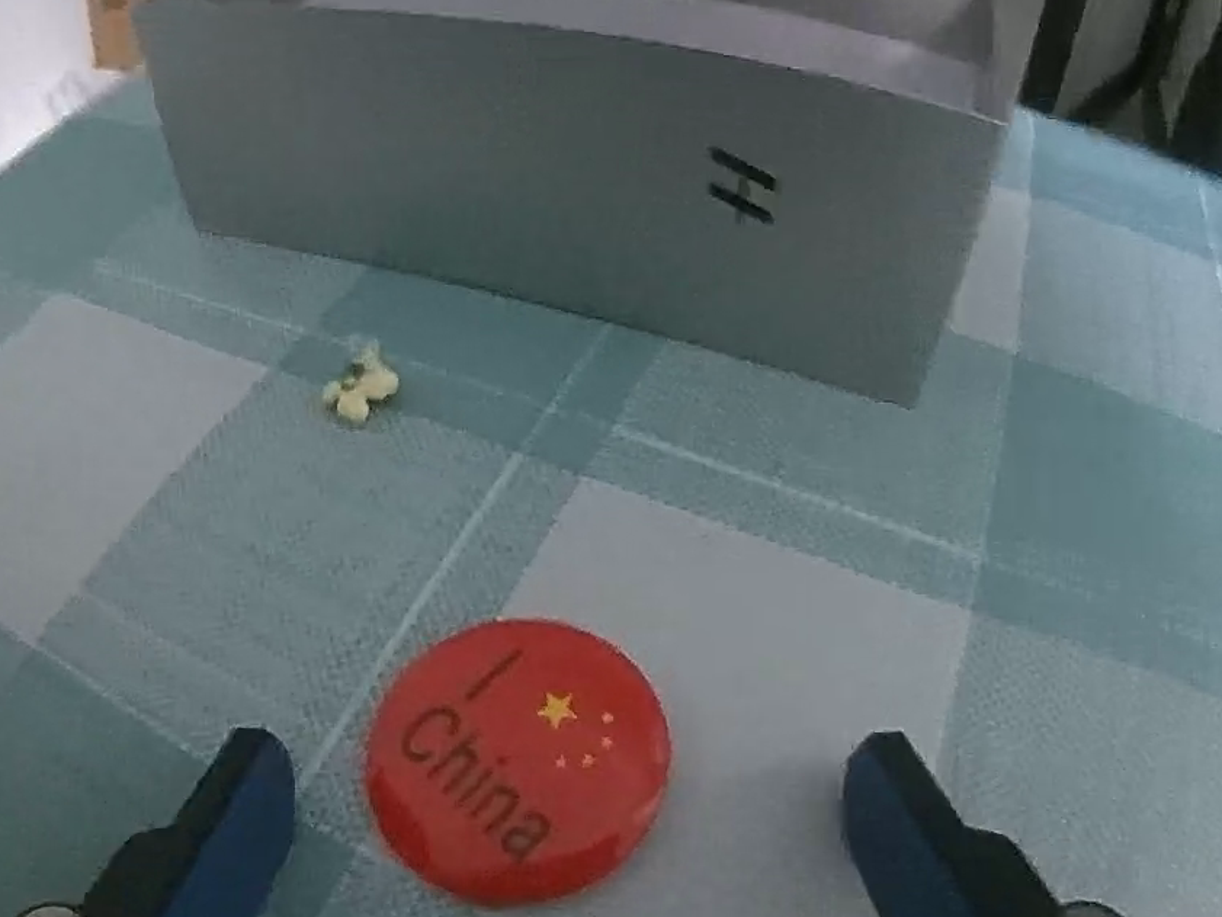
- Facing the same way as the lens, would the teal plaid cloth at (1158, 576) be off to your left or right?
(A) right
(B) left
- (A) right
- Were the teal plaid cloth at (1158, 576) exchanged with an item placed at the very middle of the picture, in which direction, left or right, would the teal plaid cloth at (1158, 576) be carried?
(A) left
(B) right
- (A) left
